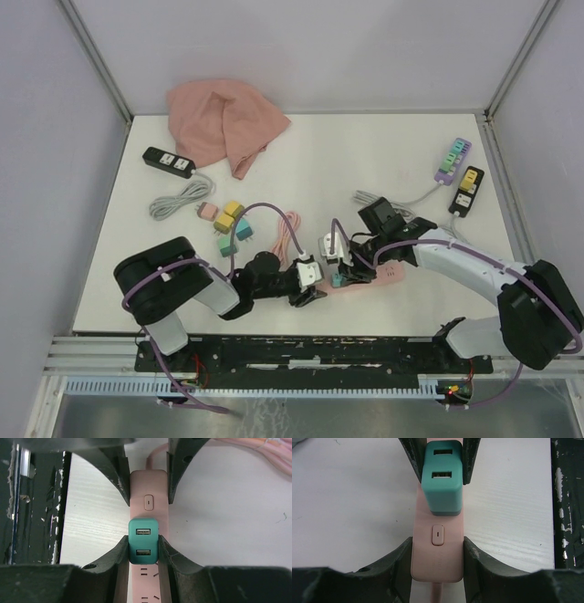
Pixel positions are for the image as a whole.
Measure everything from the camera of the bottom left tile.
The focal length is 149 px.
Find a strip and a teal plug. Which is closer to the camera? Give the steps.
Strip: at (149, 486), depth ≈ 17.1 cm
Teal plug: at (143, 541), depth ≈ 12.7 cm
Compare the depths: 12.7 < 17.1
Closer to the camera: teal plug
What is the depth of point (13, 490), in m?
0.206
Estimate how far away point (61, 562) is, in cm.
21.7
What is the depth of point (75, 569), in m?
0.036
